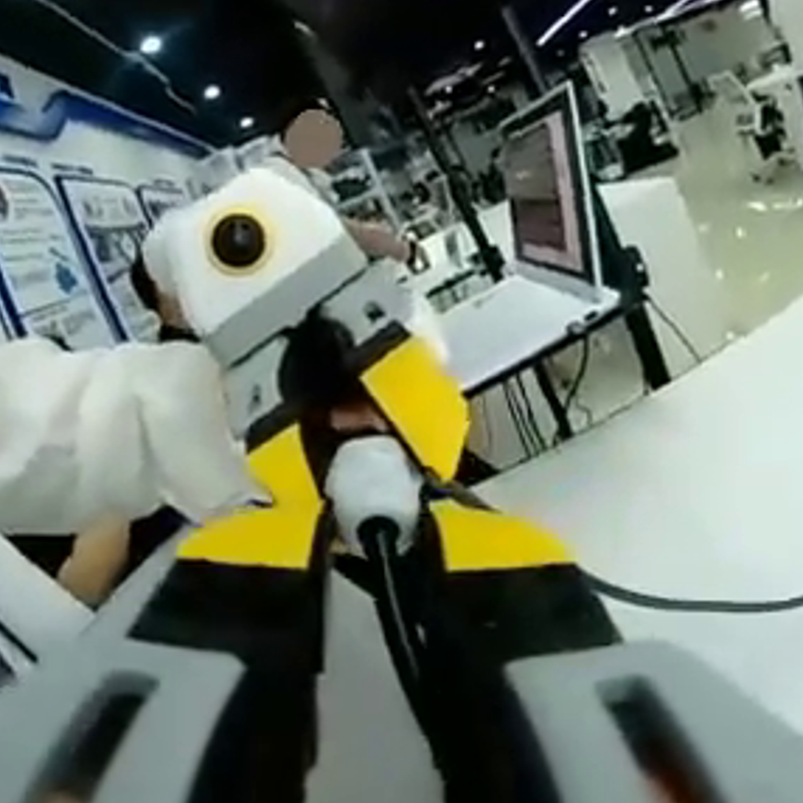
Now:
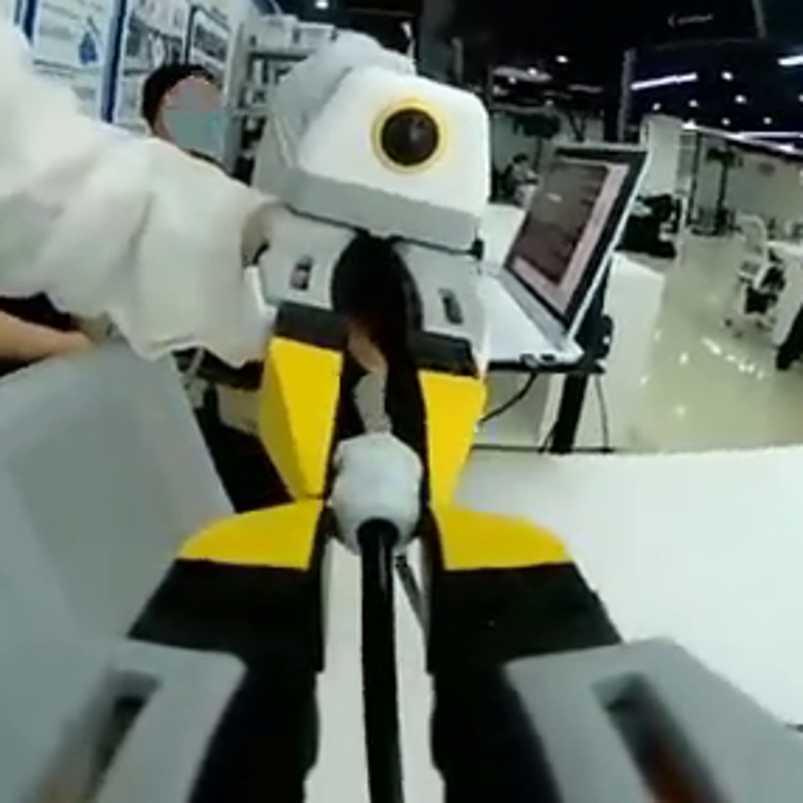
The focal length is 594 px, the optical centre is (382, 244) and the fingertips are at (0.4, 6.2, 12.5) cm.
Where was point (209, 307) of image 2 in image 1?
[222, 464]
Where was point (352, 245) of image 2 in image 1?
[288, 346]
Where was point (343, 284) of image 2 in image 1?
[289, 378]
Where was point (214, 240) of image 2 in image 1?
[198, 407]
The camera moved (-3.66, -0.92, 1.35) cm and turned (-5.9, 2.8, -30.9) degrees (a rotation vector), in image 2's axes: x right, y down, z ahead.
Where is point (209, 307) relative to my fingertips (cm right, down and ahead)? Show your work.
In image 1: (222, 464)
Lens distortion: too large to triangulate
Depth by eye ~ 32.5 cm
Right of the camera ~ -9.8 cm
Down from the camera ~ 3.5 cm
Offset = (right, down, depth) - fingertips = (-9.8, 3.5, 32.5) - (0.4, 6.2, 12.5) = (-10.2, -2.7, 20.0) cm
Is that point where the fingertips would close? no
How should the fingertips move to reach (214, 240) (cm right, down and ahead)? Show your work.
In image 1: (198, 407)
Lens distortion: too large to triangulate
Depth by eye ~ 31.8 cm
Right of the camera ~ -9.2 cm
Down from the camera ~ -0.3 cm
Offset = (right, down, depth) - fingertips = (-9.2, -0.3, 31.8) - (0.4, 6.2, 12.5) = (-9.6, -6.5, 19.3) cm
Is that point where the fingertips would close? no
